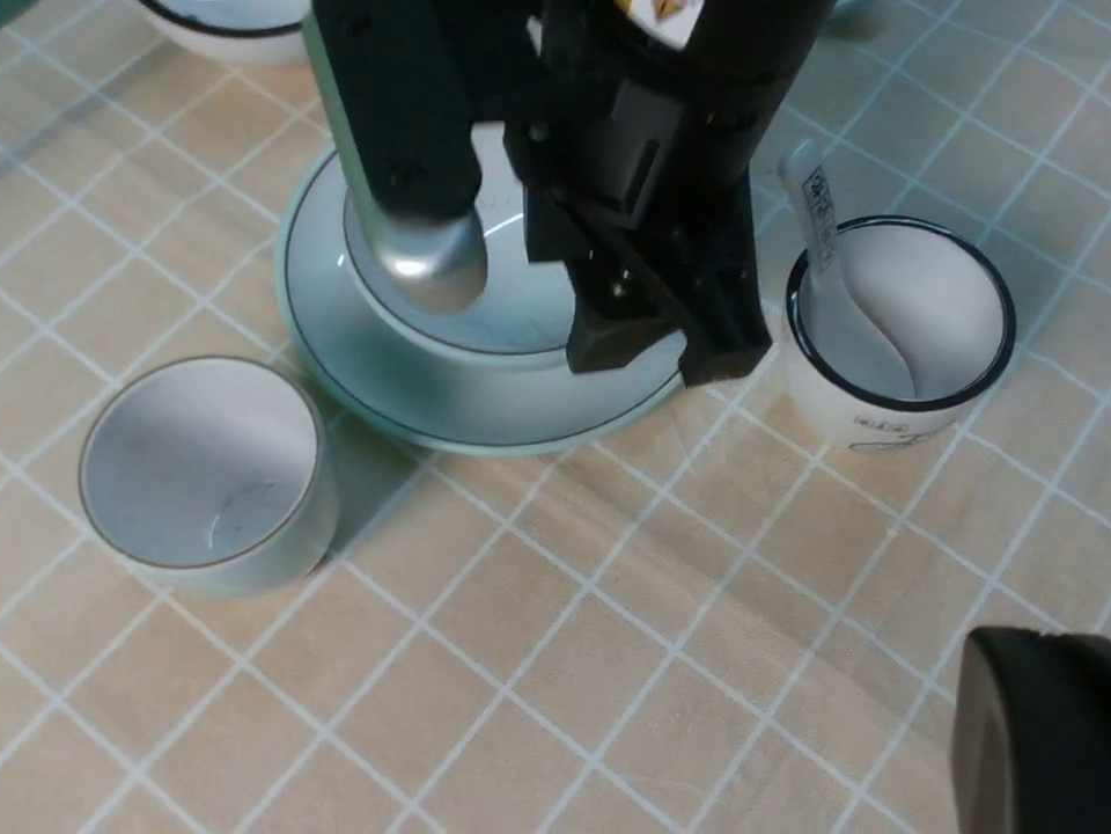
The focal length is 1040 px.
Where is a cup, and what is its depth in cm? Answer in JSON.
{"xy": [200, 475], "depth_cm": 37.2}
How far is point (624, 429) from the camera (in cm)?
41.3
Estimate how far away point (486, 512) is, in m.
0.396
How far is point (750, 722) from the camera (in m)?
0.367
